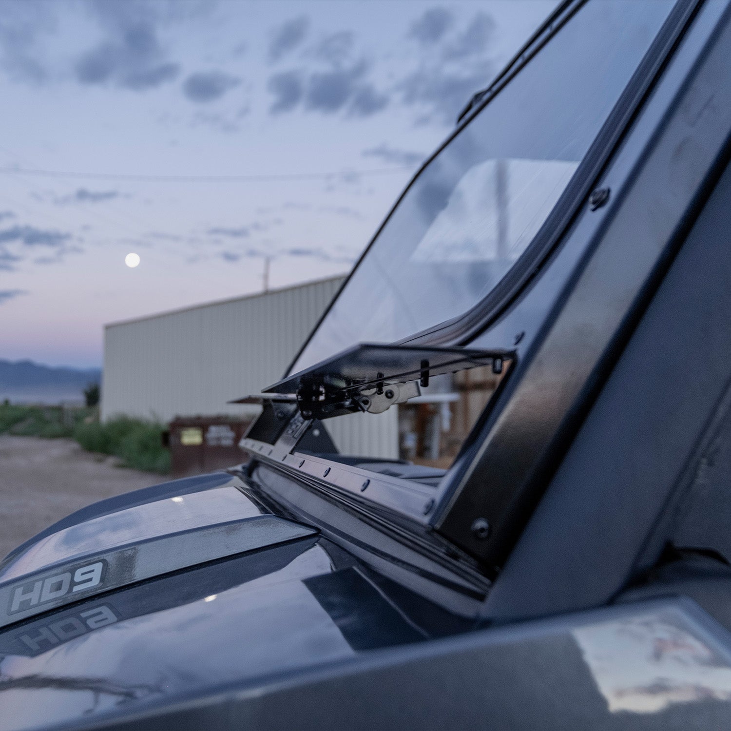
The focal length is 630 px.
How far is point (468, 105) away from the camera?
1.84 metres

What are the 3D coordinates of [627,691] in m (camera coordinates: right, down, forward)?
(0.27, 0.33, 0.65)

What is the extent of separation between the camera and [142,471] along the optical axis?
42.3ft

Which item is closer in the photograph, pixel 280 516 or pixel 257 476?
pixel 280 516

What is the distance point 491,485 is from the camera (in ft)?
2.44

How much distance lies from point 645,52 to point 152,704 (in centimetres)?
111

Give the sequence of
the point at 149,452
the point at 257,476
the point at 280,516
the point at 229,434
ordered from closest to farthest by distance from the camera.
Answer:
1. the point at 280,516
2. the point at 257,476
3. the point at 229,434
4. the point at 149,452

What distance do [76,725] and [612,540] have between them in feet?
1.97

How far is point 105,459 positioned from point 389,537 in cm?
1572

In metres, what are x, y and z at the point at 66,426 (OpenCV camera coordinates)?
(-10.68, 2.17, 22.52)

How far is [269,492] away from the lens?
1652 millimetres

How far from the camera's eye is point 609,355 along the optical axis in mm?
771

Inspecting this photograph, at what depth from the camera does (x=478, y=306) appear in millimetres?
1078

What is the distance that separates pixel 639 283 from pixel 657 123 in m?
0.23

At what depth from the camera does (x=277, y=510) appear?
1.40 m

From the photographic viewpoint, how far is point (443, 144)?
6.15ft

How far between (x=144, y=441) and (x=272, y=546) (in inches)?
550

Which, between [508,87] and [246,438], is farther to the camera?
[246,438]

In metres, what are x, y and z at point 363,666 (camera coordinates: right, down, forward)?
(0.00, 0.30, 0.63)

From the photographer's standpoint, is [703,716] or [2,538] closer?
[703,716]

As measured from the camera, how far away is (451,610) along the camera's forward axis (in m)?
0.76

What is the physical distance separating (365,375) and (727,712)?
2.01 feet

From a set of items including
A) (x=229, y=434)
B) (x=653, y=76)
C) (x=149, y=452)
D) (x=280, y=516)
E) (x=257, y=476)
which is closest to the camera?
(x=653, y=76)
